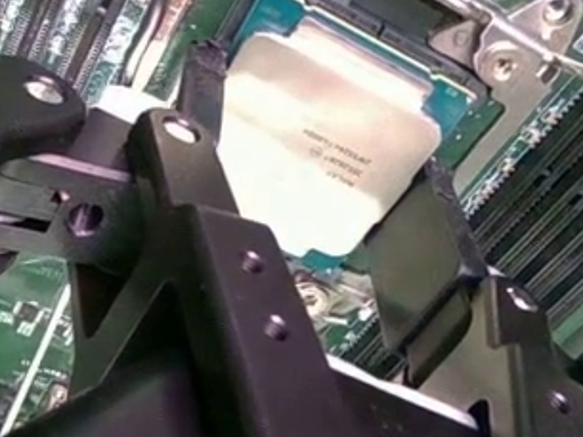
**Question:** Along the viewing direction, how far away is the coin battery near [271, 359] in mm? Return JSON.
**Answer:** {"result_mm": null}

